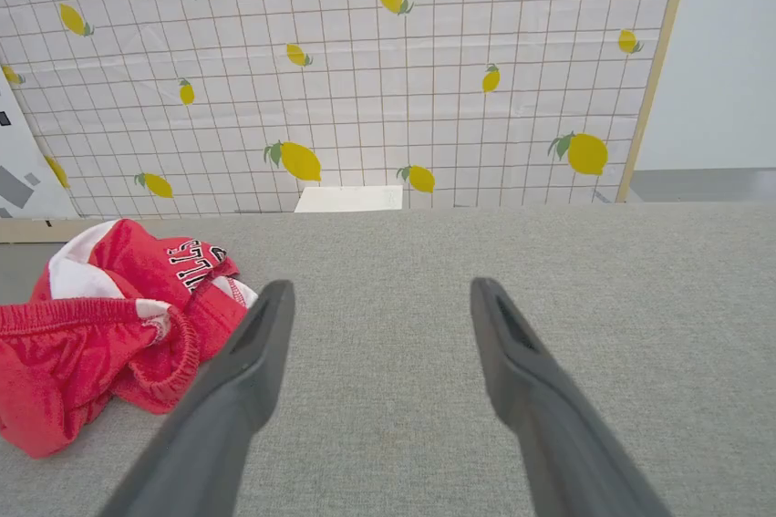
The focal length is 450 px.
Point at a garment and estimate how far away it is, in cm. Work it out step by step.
Location: (130, 315)
Edge pixels: (55, 254), (142, 408)
Apparent span = √((142 − 55)² + (408 − 254)²) = 177 px
Real span ≈ 11.0 cm
Distance = focal length × real span / apparent span = 450 × 11.0 / 177 = 28.0 cm
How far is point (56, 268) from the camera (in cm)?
26.9
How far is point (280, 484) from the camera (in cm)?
22.6
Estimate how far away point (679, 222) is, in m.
0.402
